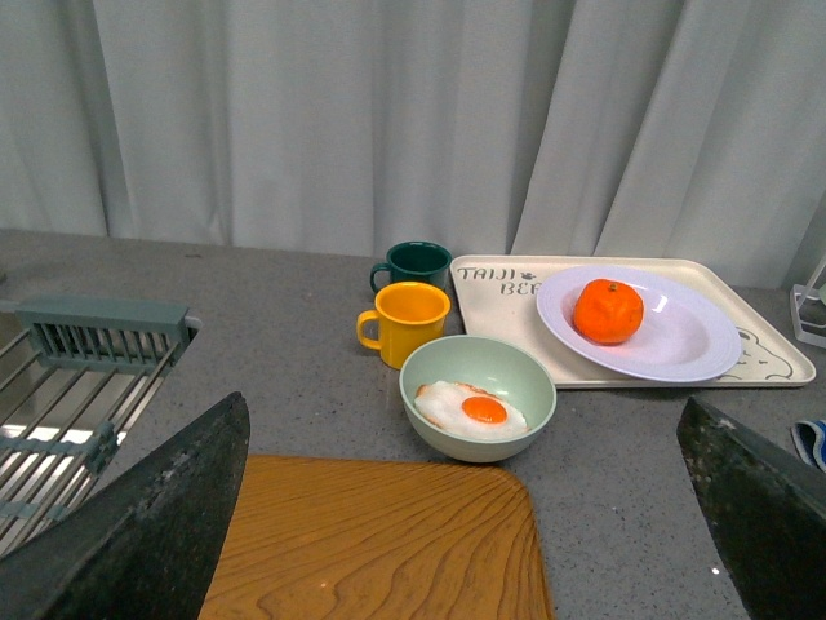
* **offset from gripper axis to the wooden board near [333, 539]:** left: 0.07 metres, down: 0.25 metres
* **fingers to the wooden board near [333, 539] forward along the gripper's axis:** 0.16 metres
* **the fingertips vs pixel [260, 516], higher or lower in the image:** higher
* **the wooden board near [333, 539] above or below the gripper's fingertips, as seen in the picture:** below
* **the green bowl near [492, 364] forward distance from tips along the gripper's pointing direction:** 0.34 metres
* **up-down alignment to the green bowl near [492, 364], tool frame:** down: 0.23 metres
